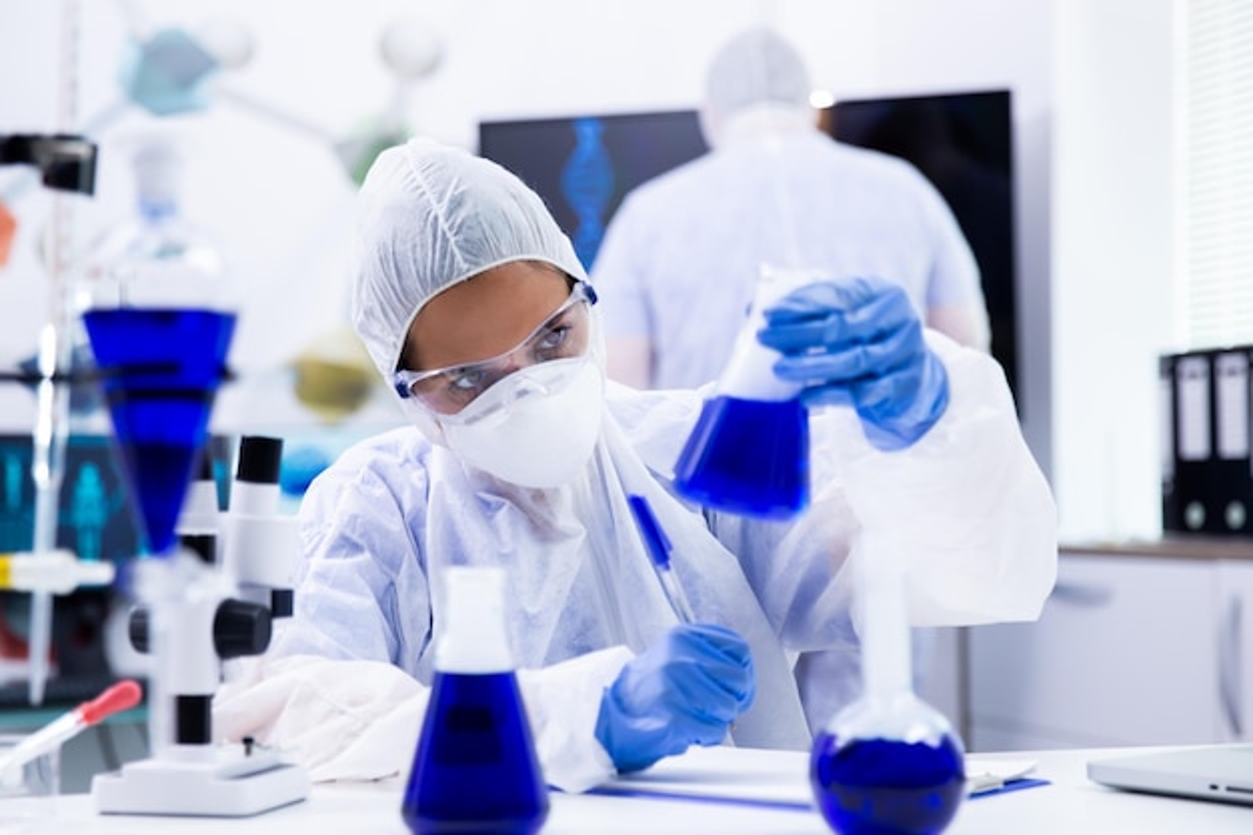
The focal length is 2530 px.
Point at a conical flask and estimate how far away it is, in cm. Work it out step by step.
Location: (751, 427)
Edges: (739, 513), (773, 271)
Apparent size = √((773 - 739)² + (513 - 271)²) = 244 px
Actual size ≈ 18.4 cm
Depth = focal length · actual size / apparent size = 2530 · 18.4 / 244 = 190.8 cm
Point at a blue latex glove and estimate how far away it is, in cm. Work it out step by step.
Location: (859, 357)
Edges: (783, 297), (939, 417)
Apparent size = √((939 - 783)² + (417 - 297)²) = 197 px
Actual size ≈ 14.6 cm
Depth = focal length · actual size / apparent size = 2530 · 14.6 / 197 = 187.5 cm
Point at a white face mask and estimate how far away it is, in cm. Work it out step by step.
Location: (533, 423)
Edges: (457, 455), (603, 395)
Apparent size = √((603 - 457)² + (455 - 395)²) = 158 px
Actual size ≈ 13.5 cm
Depth = focal length · actual size / apparent size = 2530 · 13.5 / 158 = 216.2 cm
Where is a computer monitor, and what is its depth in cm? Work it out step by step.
Location: (867, 123)
Edges: (479, 147), (1011, 191)
Apparent size = √((1011 - 479)² + (191 - 147)²) = 534 px
Actual size ≈ 89.3 cm
Depth = focal length · actual size / apparent size = 2530 · 89.3 / 534 = 423.1 cm
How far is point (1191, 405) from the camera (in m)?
3.58
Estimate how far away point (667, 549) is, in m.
2.21
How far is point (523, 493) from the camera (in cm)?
225.0
